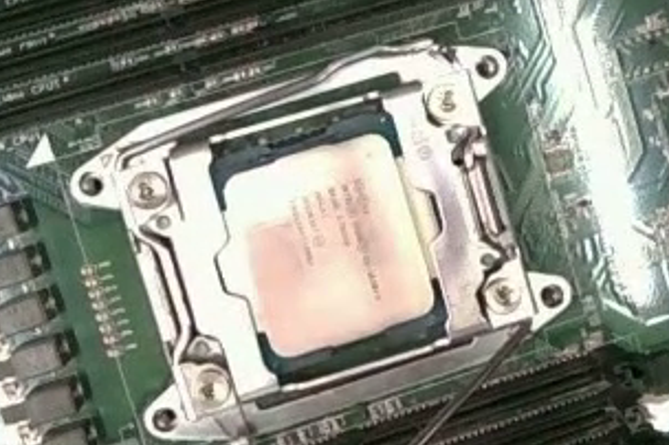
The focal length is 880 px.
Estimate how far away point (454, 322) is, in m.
0.198
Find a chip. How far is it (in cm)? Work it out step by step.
Pixel: (326, 254)
Edge pixels: (290, 157), (352, 343)
Size in pixels = sqrt((352 - 290)^2 + (343 - 157)^2) = 196 px
Real size: about 4.4 cm
Distance = focal length * real size / size in pixels = 880 * 4.4 / 196 = 19.8 cm
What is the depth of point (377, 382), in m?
0.202
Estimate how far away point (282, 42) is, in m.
0.197
